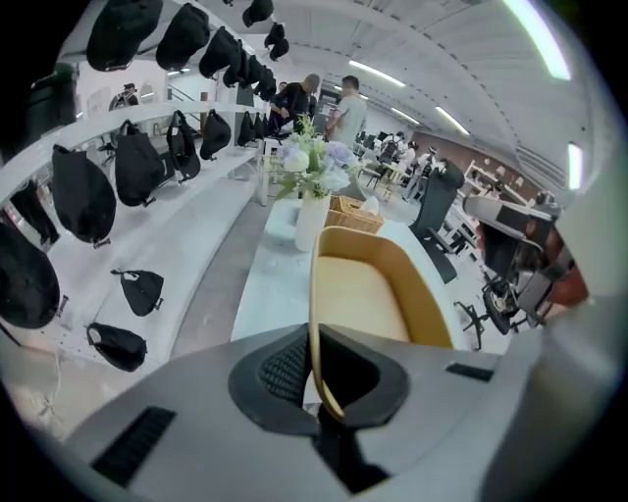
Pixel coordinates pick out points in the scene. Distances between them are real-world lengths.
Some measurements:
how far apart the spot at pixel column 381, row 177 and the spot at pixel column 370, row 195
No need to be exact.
approx. 63 cm

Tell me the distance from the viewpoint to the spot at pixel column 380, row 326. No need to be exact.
approx. 14 cm

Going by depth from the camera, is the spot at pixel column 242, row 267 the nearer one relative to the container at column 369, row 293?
no

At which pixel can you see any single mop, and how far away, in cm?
single mop not visible

